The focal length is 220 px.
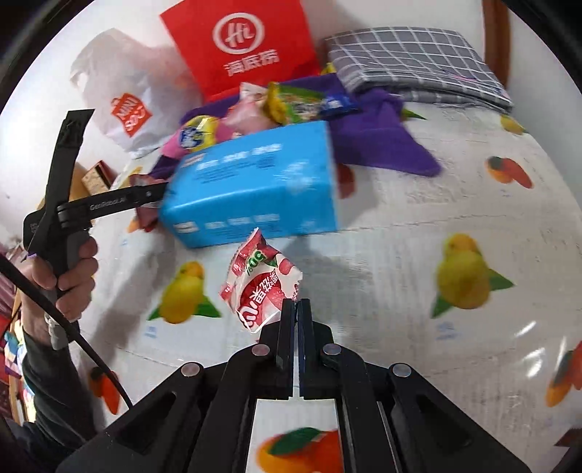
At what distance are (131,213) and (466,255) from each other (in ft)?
1.456

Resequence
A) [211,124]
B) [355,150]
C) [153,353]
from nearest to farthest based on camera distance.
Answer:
[153,353] < [355,150] < [211,124]

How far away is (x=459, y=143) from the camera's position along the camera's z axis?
204 mm

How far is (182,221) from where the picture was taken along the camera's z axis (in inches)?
7.06

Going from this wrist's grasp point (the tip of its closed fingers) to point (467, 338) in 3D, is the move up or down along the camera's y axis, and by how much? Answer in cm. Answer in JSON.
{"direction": "down", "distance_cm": 2.7}

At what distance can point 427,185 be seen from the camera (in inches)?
7.30

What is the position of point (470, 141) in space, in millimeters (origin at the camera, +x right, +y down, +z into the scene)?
(228, -139, 202)

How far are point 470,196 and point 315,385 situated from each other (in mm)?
216

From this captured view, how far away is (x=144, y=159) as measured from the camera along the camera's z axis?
0.396m

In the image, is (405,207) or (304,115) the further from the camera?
(304,115)

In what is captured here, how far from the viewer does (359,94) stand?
0.847 ft

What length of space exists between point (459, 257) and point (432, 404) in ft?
0.452

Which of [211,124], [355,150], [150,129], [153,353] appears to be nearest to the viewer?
[153,353]

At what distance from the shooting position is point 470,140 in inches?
7.97

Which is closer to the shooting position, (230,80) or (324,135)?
(324,135)

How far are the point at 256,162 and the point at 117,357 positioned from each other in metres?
0.253

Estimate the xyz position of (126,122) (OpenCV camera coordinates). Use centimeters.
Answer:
(-36.5, -27.2, 32.3)

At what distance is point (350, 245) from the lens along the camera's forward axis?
0.576 feet

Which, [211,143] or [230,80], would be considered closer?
[211,143]

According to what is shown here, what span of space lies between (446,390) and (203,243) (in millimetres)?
239

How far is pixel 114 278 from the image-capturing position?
0.230 metres

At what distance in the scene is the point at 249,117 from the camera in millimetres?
217

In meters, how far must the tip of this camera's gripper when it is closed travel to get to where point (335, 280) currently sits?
0.046

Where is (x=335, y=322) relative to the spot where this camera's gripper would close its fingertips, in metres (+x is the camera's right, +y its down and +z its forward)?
(0.026, 0.015, 0.017)

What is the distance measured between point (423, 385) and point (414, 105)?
35.5 centimetres

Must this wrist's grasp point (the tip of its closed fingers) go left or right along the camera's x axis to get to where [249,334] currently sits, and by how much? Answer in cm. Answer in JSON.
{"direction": "left", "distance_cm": 3.5}

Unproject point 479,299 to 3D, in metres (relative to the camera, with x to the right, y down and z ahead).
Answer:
(0.137, 0.039, 0.122)
